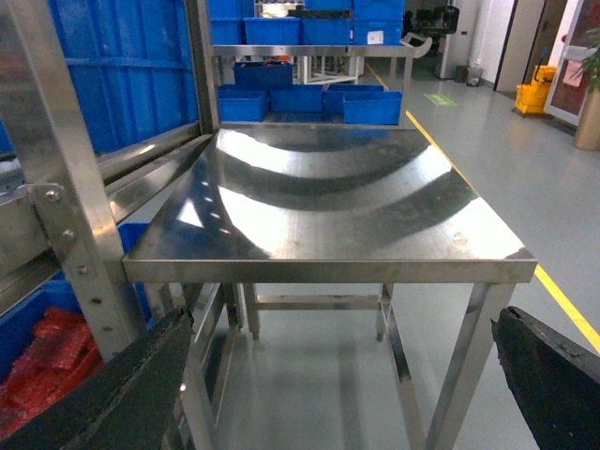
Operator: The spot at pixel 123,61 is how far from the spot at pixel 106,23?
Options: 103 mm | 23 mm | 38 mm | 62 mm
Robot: 62 mm
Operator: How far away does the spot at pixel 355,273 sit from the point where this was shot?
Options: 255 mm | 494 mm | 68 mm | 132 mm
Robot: 494 mm
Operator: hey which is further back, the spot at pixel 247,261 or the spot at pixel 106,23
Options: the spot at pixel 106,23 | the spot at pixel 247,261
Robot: the spot at pixel 106,23
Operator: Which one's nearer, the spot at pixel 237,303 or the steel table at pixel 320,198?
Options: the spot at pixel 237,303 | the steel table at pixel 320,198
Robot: the steel table at pixel 320,198
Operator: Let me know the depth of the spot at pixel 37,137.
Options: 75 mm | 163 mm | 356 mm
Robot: 356 mm
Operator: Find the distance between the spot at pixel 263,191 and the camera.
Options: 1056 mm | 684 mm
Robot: 684 mm
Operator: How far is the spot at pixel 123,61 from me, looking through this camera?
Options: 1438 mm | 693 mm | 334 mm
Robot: 693 mm
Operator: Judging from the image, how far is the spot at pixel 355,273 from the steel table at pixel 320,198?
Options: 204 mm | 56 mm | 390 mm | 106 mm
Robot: 204 mm
